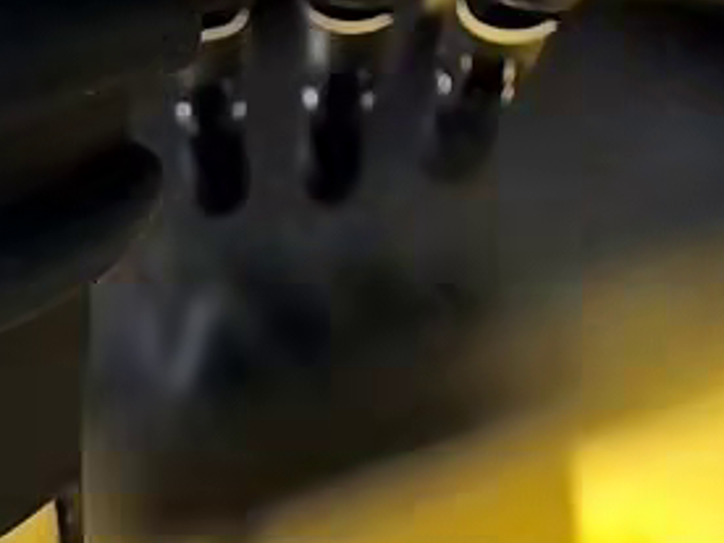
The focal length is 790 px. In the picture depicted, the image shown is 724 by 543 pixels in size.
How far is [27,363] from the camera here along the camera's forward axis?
0.06 meters

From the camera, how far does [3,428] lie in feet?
0.19

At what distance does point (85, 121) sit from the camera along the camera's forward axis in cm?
5.3

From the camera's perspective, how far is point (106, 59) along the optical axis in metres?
0.05

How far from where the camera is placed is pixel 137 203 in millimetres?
58

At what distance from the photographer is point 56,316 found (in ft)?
0.19

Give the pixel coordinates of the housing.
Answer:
(641,161)

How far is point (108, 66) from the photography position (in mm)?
51

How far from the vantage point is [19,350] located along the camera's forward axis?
0.06 meters
